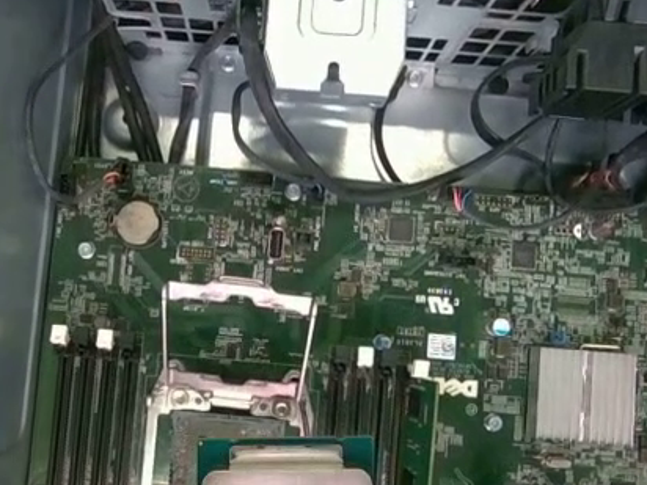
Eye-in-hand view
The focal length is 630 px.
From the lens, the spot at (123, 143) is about twelve inches away.
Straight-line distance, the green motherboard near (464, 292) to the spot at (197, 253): five inches.
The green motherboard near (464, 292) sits twelve inches from the camera.
